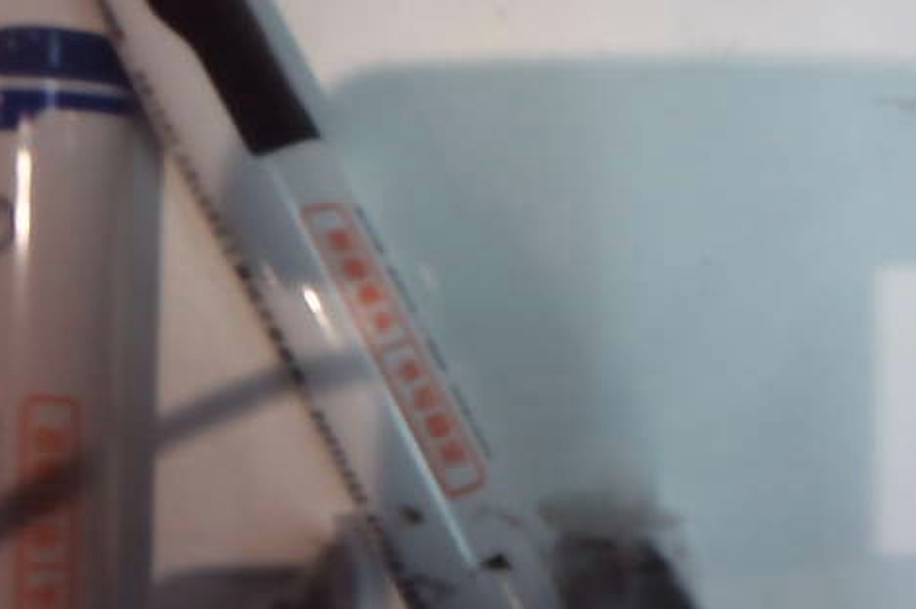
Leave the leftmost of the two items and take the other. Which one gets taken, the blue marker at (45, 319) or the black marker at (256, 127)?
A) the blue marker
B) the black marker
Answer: B
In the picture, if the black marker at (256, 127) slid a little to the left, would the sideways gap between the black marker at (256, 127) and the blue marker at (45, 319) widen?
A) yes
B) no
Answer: B
